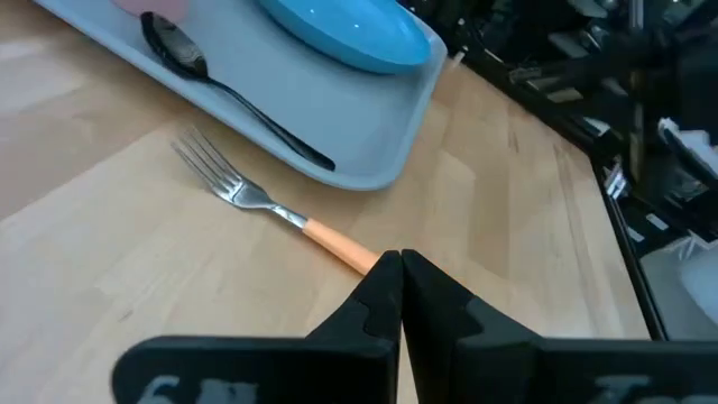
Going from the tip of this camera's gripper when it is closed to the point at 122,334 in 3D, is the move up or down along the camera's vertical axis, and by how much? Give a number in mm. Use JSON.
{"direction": "down", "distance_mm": 36}

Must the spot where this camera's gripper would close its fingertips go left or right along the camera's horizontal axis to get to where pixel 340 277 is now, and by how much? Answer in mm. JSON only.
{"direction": "left", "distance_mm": 24}

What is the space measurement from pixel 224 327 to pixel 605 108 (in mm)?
322

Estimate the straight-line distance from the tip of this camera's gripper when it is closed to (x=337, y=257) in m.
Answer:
0.129

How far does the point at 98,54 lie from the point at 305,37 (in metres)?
0.177

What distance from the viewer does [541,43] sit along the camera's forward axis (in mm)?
799

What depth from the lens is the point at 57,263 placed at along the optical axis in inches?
6.25

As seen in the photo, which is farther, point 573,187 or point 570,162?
point 570,162

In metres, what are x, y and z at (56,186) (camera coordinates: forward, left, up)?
(0.177, 0.151, 0.009)

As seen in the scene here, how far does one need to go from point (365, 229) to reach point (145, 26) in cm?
21.4

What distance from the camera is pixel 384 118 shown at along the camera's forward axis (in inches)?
14.40

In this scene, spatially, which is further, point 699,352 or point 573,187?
point 573,187

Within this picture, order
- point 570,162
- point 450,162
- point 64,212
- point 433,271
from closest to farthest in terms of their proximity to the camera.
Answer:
point 433,271, point 64,212, point 450,162, point 570,162

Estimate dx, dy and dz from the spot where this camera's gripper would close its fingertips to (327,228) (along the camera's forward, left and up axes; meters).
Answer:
(0.123, 0.033, 0.005)

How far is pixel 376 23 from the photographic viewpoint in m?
0.477

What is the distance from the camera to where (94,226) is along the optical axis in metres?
0.175

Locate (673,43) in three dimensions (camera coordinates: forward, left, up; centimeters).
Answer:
(25.6, -22.2, 11.6)

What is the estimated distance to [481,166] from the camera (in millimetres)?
408

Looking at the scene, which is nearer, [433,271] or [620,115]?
[433,271]

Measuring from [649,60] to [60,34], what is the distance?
40.7 cm

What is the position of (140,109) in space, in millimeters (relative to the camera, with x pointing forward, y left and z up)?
(229, 141, 61)

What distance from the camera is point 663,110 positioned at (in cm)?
25.6

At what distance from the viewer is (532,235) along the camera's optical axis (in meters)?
0.372

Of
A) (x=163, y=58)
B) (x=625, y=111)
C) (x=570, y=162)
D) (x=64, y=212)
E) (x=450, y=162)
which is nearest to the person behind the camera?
(x=64, y=212)

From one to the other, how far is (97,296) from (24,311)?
0.023m

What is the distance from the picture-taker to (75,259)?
6.41 inches

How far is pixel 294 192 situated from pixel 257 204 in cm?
3.2
